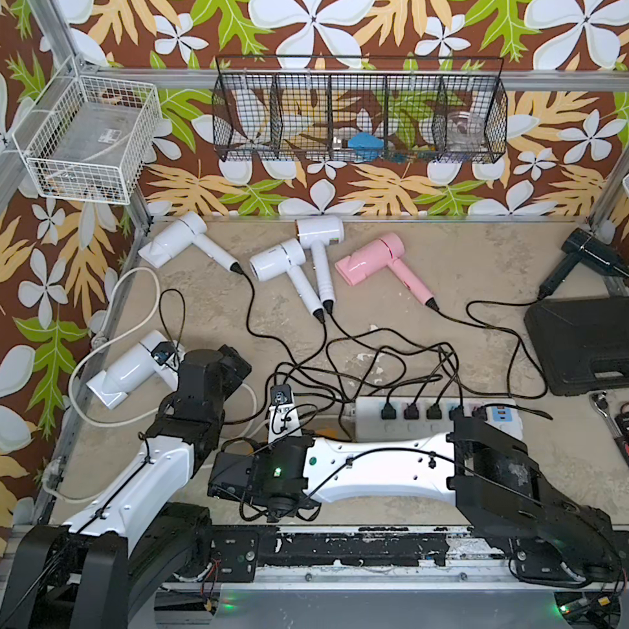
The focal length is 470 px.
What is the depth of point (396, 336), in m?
1.010
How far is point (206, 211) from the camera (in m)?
1.264
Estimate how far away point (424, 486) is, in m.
0.493
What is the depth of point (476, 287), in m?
1.094
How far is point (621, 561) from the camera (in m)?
0.751
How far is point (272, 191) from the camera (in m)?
1.202
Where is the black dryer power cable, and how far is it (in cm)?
(537, 299), 107.2 cm
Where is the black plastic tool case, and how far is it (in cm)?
(587, 345), 93.2 cm
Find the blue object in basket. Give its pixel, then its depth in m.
(368, 147), 0.957 m
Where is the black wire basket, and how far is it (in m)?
(406, 110), 0.999 m
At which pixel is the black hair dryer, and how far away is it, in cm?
(580, 244), 111.2 cm
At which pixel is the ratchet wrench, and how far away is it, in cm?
(598, 400), 91.3 cm
